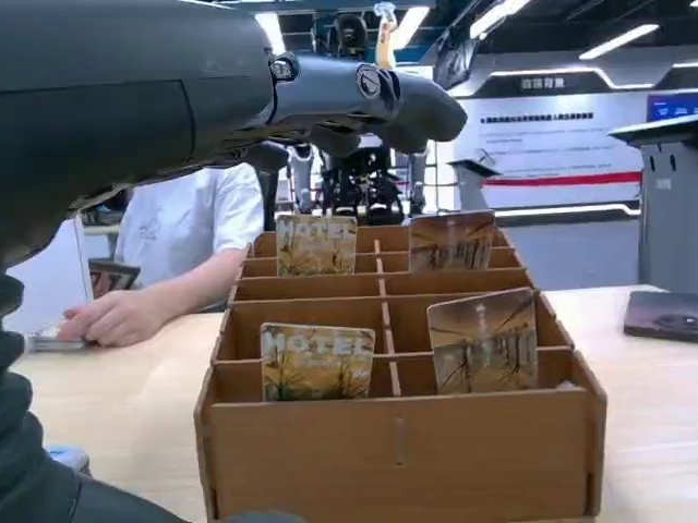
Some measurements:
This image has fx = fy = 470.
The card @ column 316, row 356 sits 23.5 cm from the camera.
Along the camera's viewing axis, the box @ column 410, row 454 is 24.2 cm out.
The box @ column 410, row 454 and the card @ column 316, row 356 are 7.2 cm apart.
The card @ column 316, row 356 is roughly 5.5 cm across.
